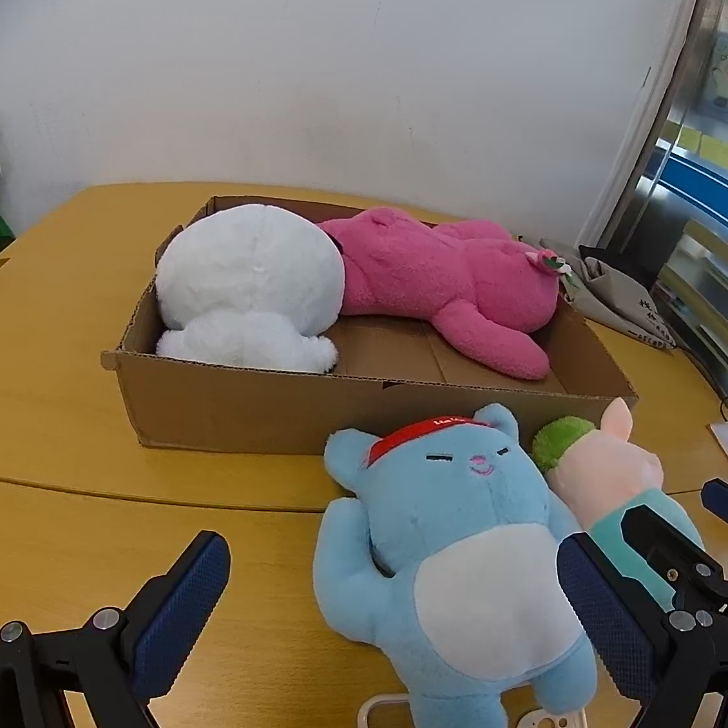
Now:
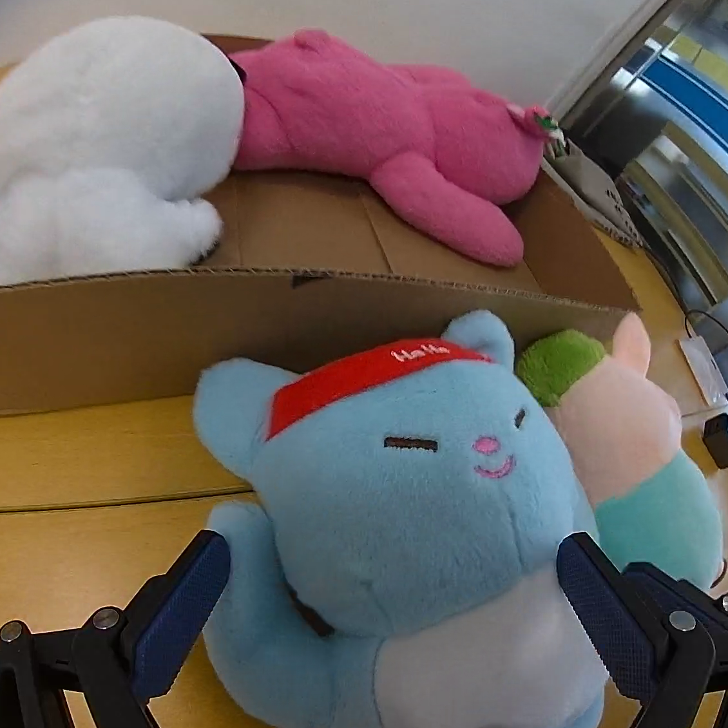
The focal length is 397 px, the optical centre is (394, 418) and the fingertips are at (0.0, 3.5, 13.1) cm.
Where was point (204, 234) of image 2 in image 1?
[327, 358]
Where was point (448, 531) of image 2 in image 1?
[455, 496]
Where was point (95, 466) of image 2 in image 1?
[251, 487]
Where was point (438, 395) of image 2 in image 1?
[454, 437]
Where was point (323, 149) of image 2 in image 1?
[397, 301]
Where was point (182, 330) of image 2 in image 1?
[321, 409]
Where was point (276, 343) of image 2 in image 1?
[373, 422]
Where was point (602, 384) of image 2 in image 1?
[588, 448]
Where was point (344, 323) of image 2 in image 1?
[413, 412]
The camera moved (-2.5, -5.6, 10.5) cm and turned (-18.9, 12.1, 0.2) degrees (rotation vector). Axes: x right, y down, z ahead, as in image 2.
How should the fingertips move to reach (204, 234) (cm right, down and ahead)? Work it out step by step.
In image 1: (327, 358)
Lens distortion: too large to triangulate
Estimated depth: about 15.8 cm
Right of the camera: about -9.0 cm
Down from the camera: about -8.8 cm
From the fingertips = (right, down, depth) - fingertips = (-9.0, -8.8, 15.8) - (0.0, 3.5, 13.1) = (-9.0, -12.3, 2.7) cm
Between the fingers? no
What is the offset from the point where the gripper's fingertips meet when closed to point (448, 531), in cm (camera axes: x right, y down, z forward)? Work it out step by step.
In image 1: (455, 496)
Lens distortion: small
Corrected for the turn = (455, 496) rotated by (18.9, -12.1, -0.2) degrees = (370, 363)
Parallax in y = 363 - 531 = -168 px
Pixels from centre = 363 - 418 = -55 px
Depth = (focal length * move down - pixels from centre * move ahead) / parallax = (397 * (-5.6) - (-55) * 10.5) / (-168) = (-2223.2 - (-577.5)) / (-168) = -1645.7 / (-168) = 9.8 cm
Right of the camera = (x - centre x) * depth / focal length = (448 - 394) * 9.8 / 397 = 1.3 cm
Down from the camera = (y - centre y) * depth / focal length = (531 - 418) * 9.8 / 397 = 2.8 cm
From the fingertips = (right, down, depth) - fingertips = (1.3, 2.8, 9.8) - (0.0, 3.5, 13.1) = (1.3, -0.7, -3.3) cm
Between the fingers? maybe
